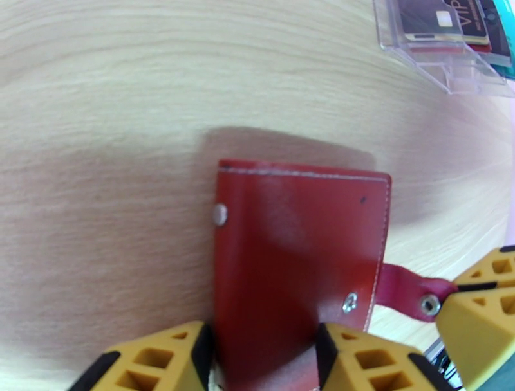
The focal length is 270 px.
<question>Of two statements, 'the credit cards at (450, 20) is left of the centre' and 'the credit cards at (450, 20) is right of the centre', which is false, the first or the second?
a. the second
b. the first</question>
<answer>b</answer>
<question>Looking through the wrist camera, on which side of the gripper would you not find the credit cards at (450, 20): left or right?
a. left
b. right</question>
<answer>a</answer>
